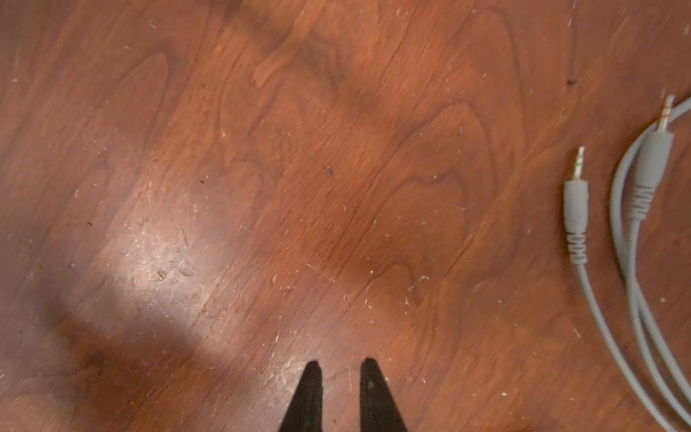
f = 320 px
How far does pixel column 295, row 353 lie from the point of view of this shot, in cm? 15.7
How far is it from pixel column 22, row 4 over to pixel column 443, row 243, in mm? 229
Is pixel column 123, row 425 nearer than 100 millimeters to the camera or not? No.
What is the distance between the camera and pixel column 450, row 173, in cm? 14.6
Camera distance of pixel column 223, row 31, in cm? 14.3
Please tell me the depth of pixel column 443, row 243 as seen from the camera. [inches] 5.9
